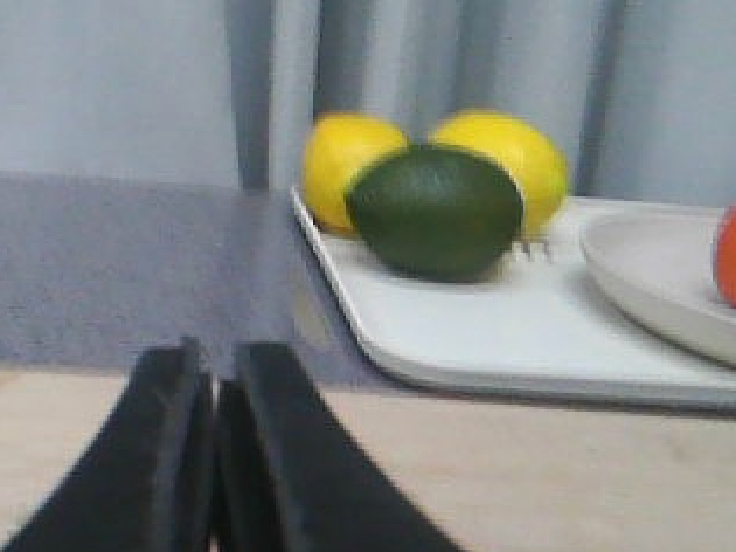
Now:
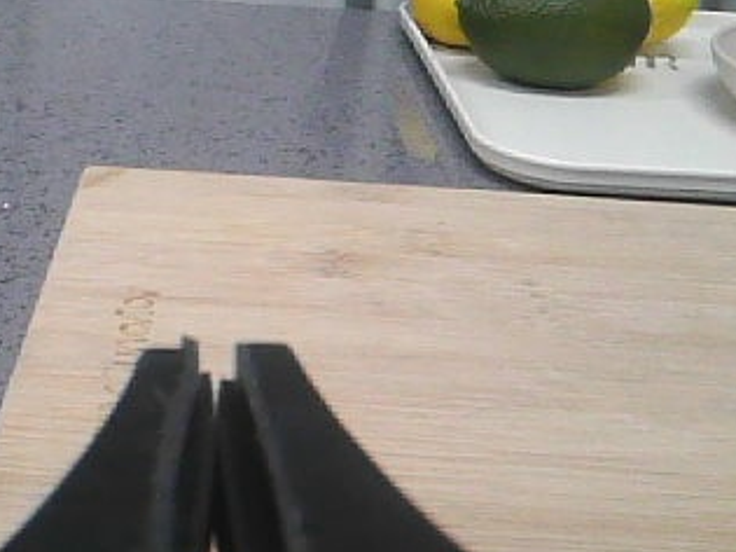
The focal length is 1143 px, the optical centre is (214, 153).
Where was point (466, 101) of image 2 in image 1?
[355, 296]
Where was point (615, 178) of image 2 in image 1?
[495, 379]
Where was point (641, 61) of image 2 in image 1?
[517, 247]
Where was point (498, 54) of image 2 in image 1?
[385, 244]
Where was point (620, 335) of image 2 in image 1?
out of view
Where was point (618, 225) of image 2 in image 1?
[497, 432]
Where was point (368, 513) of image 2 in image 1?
on the gripper
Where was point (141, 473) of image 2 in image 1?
on the gripper
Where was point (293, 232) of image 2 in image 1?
hidden
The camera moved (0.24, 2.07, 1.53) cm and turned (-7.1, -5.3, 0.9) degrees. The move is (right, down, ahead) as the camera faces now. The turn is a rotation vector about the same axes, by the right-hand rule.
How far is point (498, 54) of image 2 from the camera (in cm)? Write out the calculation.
Same point in image 1: (385, 244)
Lens distortion: small
Without the rotation = (385, 244) rotated by (7.1, 5.3, -0.9) degrees = (495, 99)
Disparity in y = 99 - 54 = 45 px
Pixels from centre = 99 - 153 = -54 px
Depth = (focal length × move down - pixels from centre × move ahead) / disparity = (1143 × 2.07 - (-54) × 1.53) / 45 = (2366.01 - (-82.62)) / 45 = 2448.63 / 45 = 54.4 cm
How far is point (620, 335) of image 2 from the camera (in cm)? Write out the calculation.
Same point in image 1: out of view, so can't triangulate
Estimated depth ≈ 30.3 cm
